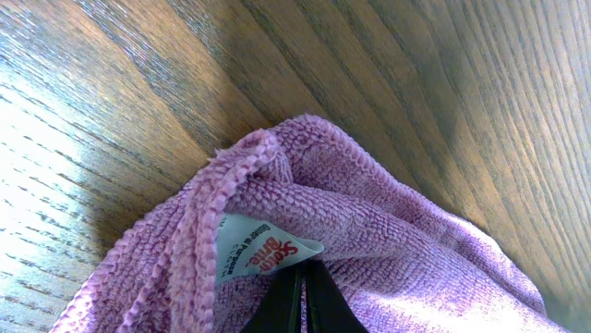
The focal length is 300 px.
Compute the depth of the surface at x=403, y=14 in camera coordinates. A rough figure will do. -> 93 mm or so.
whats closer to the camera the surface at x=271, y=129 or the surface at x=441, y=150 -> That would be the surface at x=271, y=129.
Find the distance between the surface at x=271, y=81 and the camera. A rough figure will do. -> The depth is 80 mm.
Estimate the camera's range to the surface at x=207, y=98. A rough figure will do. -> Its depth is about 74 mm.
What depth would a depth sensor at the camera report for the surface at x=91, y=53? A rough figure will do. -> Depth: 62 mm.
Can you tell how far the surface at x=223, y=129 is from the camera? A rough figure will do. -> That's 78 mm.
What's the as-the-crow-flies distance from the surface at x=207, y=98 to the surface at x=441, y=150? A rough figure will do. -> Around 91 mm.
